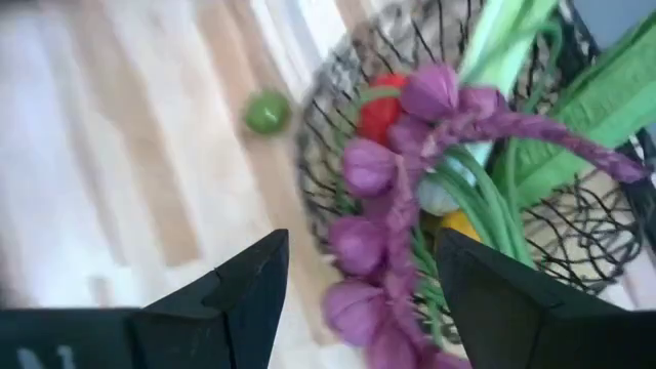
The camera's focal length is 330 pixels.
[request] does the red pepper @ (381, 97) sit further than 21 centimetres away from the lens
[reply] yes
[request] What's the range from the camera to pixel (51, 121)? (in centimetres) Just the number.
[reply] 40.5
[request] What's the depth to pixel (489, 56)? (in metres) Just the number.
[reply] 0.282
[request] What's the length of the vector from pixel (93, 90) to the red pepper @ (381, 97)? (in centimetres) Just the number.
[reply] 35.7
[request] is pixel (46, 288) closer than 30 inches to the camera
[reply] yes
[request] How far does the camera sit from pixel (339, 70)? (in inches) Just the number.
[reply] 12.3
